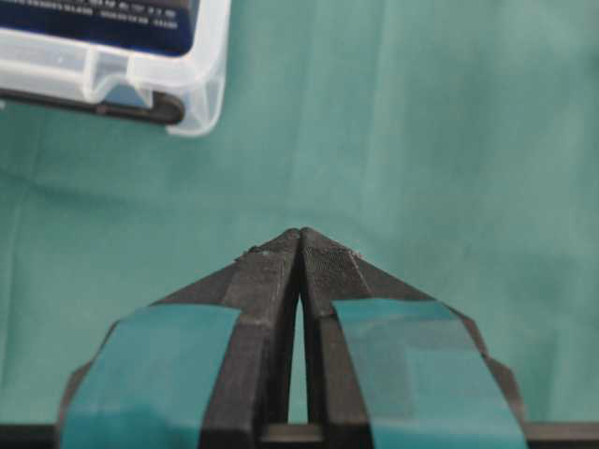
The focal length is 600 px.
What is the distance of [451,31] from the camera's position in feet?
1.60

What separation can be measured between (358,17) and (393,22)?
0.03 meters

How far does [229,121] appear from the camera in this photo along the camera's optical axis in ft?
1.51

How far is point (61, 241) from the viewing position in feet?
1.44

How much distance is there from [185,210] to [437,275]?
329mm

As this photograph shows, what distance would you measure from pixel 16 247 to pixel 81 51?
20.8 cm

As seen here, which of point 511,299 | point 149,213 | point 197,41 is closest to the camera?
point 511,299

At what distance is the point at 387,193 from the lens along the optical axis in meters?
0.47

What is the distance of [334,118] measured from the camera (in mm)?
471

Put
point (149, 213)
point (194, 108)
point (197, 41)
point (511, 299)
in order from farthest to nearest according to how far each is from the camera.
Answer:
1. point (149, 213)
2. point (194, 108)
3. point (197, 41)
4. point (511, 299)

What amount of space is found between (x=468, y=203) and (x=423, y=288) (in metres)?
0.08

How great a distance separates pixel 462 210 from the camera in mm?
479

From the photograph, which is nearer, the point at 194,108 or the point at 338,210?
the point at 194,108

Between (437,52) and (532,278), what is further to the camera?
(437,52)

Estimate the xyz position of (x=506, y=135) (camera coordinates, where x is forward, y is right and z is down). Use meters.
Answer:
(0.487, 0.177, -0.070)

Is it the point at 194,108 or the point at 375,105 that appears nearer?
the point at 194,108

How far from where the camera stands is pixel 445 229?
476 mm

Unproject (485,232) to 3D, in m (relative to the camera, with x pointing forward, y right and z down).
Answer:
(0.480, 0.157, 0.010)

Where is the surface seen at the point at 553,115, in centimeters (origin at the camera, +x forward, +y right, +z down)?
(49.2, 21.8, -8.7)

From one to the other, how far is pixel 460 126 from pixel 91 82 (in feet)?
1.01

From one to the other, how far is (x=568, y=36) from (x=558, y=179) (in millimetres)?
122

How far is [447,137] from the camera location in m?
0.48

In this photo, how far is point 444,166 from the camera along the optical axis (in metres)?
0.48
